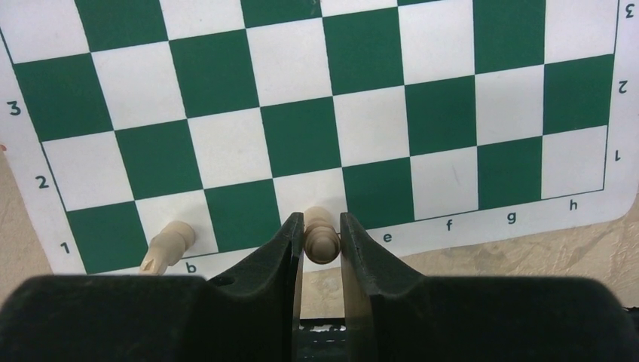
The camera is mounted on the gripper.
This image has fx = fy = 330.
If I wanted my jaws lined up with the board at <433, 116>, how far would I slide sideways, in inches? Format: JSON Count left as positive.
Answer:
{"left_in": -2.3}
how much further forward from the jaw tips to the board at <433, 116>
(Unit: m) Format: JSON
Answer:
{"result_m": 0.053}
